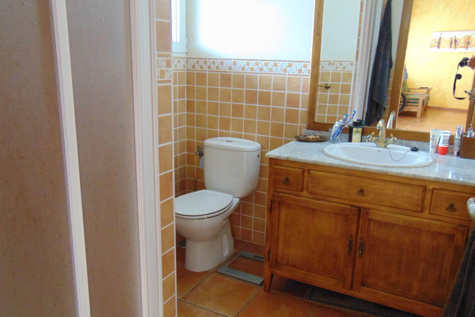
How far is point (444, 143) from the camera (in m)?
2.079
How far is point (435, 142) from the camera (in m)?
2.104
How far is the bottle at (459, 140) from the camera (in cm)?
206.7
